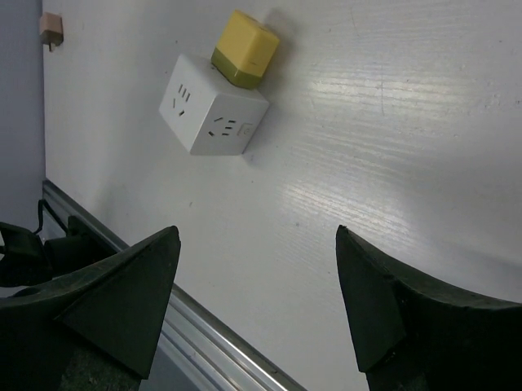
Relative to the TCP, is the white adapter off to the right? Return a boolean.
False
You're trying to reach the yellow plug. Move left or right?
Left.
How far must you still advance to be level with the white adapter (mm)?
Around 119 millimeters.
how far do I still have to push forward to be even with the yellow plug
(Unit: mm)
Around 153 millimeters.
